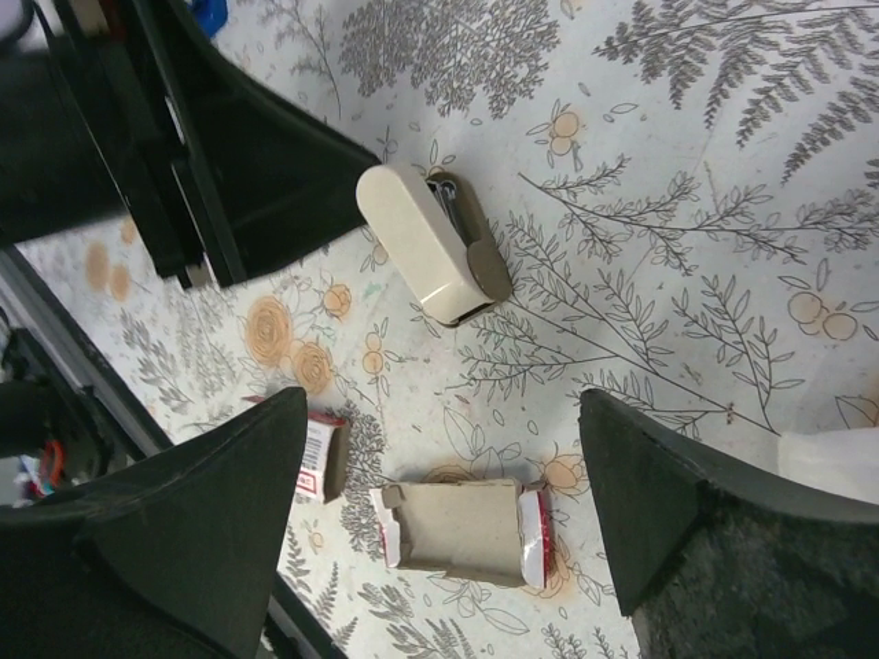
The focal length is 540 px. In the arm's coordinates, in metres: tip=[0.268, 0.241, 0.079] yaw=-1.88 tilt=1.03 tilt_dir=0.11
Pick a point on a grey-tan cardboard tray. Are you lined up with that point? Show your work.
Grey-tan cardboard tray: pixel (460, 526)
Spot straight below the gripper: (549, 387)
Gap right in the picture ≈ -0.041 m
Gap up in the picture ≈ -0.061 m
Picture right, in the arm's axes = (cos(yaw), sin(yaw)) = (cos(-1.88), sin(-1.88)) = (-0.304, -0.953)
Picture up, in the arm's axes = (-sin(yaw), cos(yaw)) = (0.953, -0.304)
Move = gap right × picture right + gap up × picture up = -0.041 × (-0.304, -0.953) + (-0.061) × (0.953, -0.304) = (-0.046, 0.058) m
Goal = tip + move = (0.268, 0.241) + (-0.046, 0.058) = (0.222, 0.299) m
Distance to move = √((-0.046)² + 0.058²) = 0.074 m
Lined up (within 0.02 m)? 0.074 ≥ 0.02, so no
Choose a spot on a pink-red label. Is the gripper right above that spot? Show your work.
Pink-red label: pixel (319, 460)
Spot straight below the gripper: (549, 387)
Gap right in the picture ≈ -0.111 m
Gap up in the picture ≈ -0.038 m
Picture right, in the arm's axes = (cos(yaw), sin(yaw)) = (cos(-1.88), sin(-1.88)) = (-0.304, -0.953)
Picture up, in the arm's axes = (-sin(yaw), cos(yaw)) = (0.953, -0.304)
Move = gap right × picture right + gap up × picture up = -0.111 × (-0.304, -0.953) + (-0.038) × (0.953, -0.304) = (-0.002, 0.117) m
Goal = tip + move = (0.268, 0.241) + (-0.002, 0.117) = (0.266, 0.358) m
Distance to move = √((-0.002)² + 0.117²) = 0.117 m
Lined up (within 0.02 m)? 0.117 ≥ 0.02, so no
